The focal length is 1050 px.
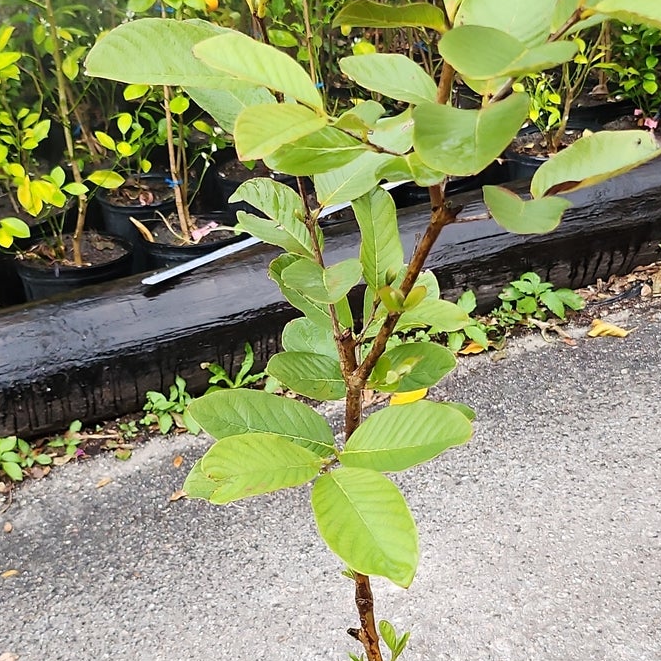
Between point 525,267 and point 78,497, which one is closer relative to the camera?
point 78,497

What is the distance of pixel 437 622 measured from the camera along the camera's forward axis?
6.84 feet

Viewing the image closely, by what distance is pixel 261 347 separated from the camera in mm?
2804

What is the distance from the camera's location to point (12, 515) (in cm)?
244

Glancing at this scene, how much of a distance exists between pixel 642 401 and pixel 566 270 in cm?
57

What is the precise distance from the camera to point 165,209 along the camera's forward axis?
10.6 ft

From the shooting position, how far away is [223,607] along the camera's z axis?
84.9 inches

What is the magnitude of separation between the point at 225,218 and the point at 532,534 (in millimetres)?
1429

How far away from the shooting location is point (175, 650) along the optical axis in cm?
205

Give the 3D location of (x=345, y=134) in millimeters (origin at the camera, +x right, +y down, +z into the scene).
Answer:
(10, -126, 704)

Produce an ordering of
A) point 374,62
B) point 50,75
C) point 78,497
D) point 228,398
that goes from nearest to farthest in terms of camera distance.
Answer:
1. point 374,62
2. point 228,398
3. point 78,497
4. point 50,75

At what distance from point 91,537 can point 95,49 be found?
1830 mm

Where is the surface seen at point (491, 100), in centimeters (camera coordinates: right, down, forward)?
(10, -14, 67)

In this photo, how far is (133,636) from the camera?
6.86 ft

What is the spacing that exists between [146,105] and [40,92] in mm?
342

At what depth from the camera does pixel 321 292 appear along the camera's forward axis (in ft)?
2.95

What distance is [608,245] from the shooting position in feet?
10.5

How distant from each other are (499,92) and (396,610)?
1610 millimetres

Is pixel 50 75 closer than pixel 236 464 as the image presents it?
No

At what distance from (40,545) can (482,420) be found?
44.8 inches

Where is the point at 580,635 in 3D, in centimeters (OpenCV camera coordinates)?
(49, 60, 204)

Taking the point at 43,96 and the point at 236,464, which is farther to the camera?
the point at 43,96

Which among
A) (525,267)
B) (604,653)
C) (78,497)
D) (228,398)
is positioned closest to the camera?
(228,398)
